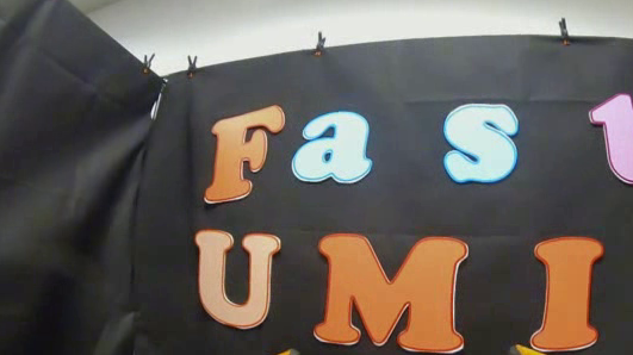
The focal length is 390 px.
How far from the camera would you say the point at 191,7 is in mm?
3183

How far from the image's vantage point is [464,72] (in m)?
1.004

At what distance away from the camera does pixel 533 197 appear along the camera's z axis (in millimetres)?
777

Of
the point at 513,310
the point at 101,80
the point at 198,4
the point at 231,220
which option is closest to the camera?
the point at 513,310

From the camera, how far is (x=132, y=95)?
4.467ft

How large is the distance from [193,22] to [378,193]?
9.707 feet

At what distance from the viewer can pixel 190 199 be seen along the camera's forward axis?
46.35 inches

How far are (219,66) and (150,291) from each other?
0.953 m

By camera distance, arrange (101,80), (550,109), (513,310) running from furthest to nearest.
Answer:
(101,80)
(550,109)
(513,310)

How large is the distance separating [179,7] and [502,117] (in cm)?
342.5

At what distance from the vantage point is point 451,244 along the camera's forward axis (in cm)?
79.9

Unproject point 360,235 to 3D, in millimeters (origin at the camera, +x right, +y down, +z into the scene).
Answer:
(100, 154, 897)

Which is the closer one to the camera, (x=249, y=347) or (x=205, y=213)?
(x=249, y=347)

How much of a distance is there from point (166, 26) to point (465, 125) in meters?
3.228

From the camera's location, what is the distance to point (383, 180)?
939 millimetres

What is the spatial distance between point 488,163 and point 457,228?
0.644 ft

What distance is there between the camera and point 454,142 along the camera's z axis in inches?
35.91

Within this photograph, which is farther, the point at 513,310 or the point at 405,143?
the point at 405,143

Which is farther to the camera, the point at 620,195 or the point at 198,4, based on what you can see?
the point at 198,4

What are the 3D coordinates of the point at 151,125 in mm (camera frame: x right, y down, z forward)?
(-641, -227, 1397)

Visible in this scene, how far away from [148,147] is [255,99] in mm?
451

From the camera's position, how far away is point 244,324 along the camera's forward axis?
0.923m

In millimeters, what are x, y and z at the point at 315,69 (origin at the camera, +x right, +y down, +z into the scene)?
(-16, -398, 1224)
